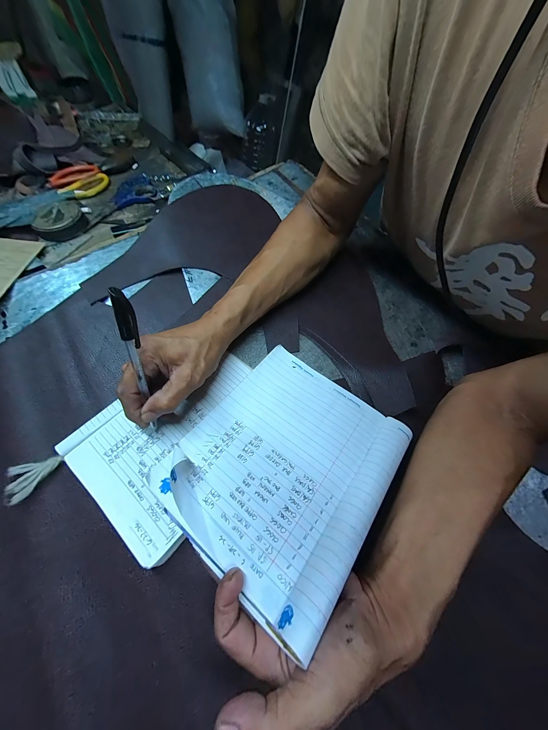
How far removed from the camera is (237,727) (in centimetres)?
12.8

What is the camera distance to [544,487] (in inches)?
10.94

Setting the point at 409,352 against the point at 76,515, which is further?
the point at 409,352

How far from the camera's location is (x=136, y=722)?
7.15 inches

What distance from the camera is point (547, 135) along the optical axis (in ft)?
0.417

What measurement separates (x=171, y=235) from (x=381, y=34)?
1.014 feet

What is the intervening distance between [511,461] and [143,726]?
35.3 centimetres

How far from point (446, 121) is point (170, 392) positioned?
29.7cm

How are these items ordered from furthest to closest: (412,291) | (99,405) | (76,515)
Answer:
(412,291)
(99,405)
(76,515)

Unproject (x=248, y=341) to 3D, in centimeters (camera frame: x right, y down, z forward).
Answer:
(-3.5, -3.1, 33.4)

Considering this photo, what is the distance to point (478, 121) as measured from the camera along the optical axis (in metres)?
0.149

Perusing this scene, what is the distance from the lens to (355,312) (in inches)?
14.48

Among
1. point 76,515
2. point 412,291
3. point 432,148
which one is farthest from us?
point 412,291

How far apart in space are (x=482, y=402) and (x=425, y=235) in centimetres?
18.2

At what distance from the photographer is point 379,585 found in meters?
0.187

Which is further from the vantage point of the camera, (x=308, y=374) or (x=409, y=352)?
(x=409, y=352)

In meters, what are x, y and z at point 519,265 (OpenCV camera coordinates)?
(0.198, -0.080, 0.200)

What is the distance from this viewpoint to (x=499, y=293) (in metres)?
0.237

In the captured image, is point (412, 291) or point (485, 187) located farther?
point (412, 291)

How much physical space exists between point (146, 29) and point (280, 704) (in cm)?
217.2

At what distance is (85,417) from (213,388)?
0.462 ft

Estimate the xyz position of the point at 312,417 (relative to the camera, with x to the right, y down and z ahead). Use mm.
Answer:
(43, 58, 272)

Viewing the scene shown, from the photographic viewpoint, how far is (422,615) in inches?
6.67
